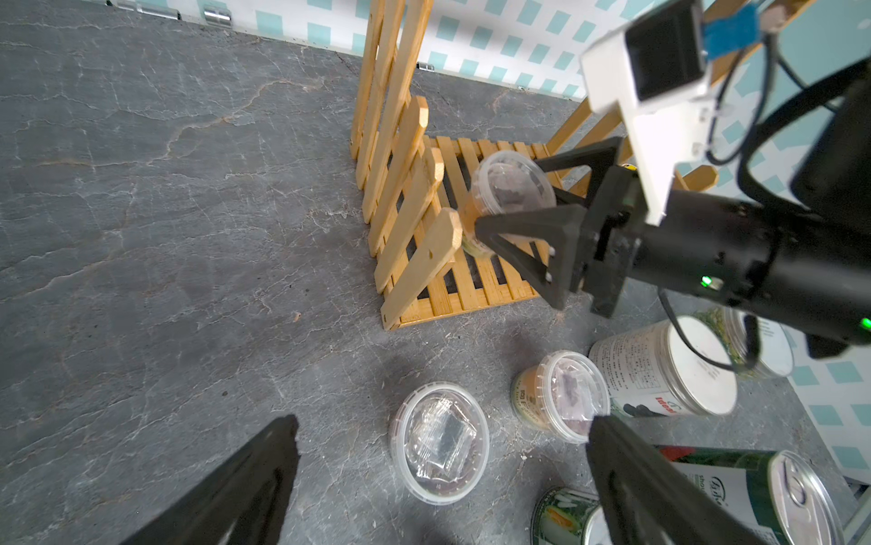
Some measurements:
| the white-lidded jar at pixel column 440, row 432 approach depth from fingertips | 7.6 cm |
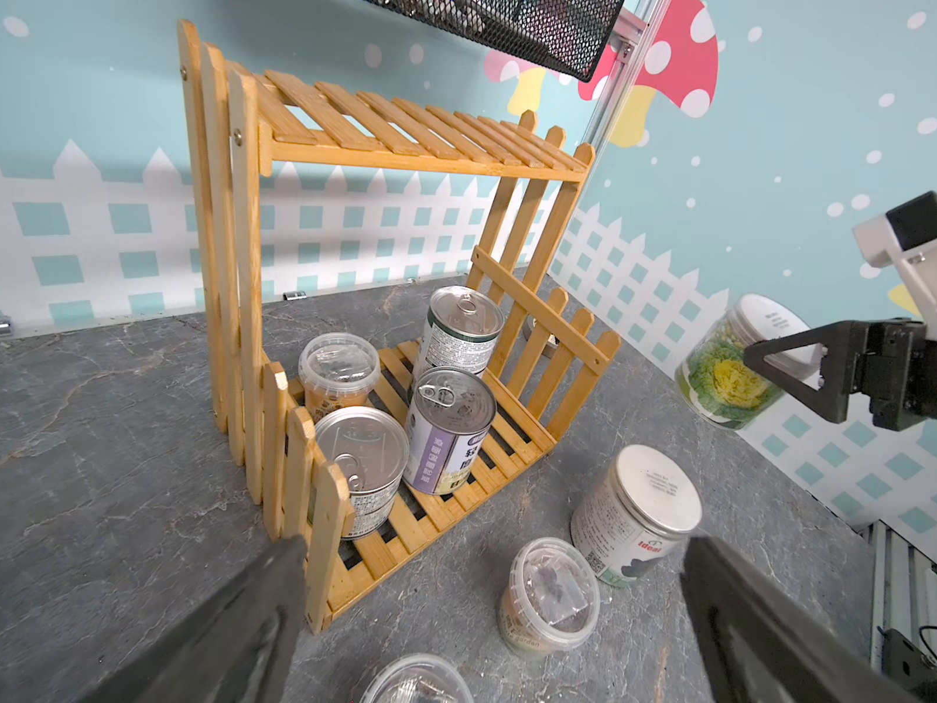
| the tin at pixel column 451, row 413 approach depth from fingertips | 20.7 cm |
